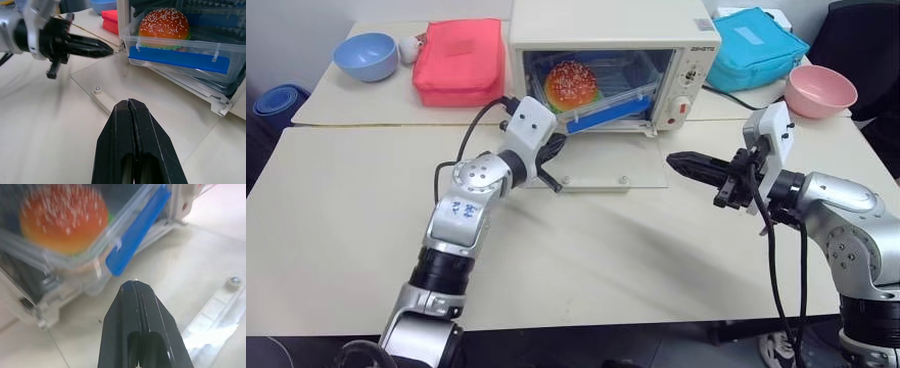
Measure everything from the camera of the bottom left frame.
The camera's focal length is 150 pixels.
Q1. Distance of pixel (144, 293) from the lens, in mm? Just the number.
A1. 76

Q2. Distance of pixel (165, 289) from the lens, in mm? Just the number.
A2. 202

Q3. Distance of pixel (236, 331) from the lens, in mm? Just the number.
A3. 153

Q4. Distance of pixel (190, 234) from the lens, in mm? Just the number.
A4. 276

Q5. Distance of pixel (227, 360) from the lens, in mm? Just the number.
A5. 138

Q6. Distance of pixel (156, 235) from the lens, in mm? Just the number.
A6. 264

